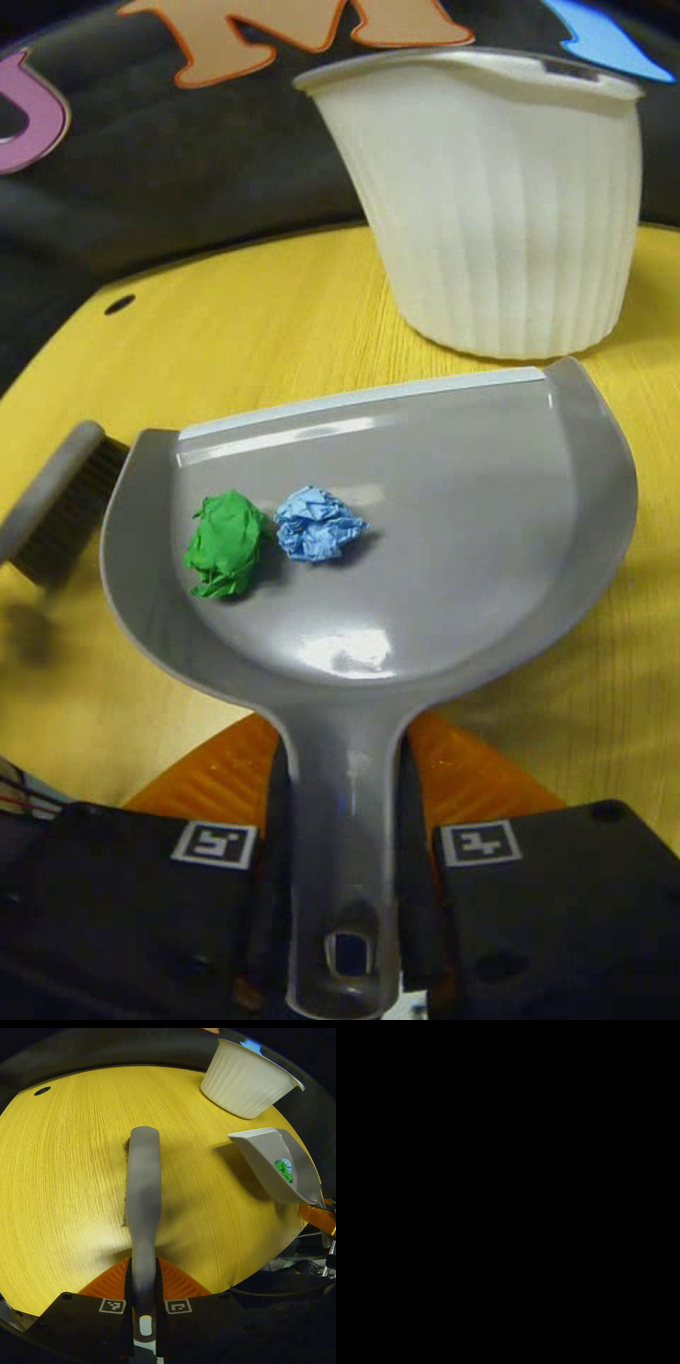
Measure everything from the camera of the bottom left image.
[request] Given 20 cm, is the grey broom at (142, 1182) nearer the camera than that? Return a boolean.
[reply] True
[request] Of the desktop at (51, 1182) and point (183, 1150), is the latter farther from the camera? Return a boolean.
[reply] True
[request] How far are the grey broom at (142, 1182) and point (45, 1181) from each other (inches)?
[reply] 6 in.
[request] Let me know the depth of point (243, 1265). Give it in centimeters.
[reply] 20 cm.
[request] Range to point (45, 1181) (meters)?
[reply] 0.15 m.
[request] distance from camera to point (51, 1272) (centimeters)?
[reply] 12 cm.
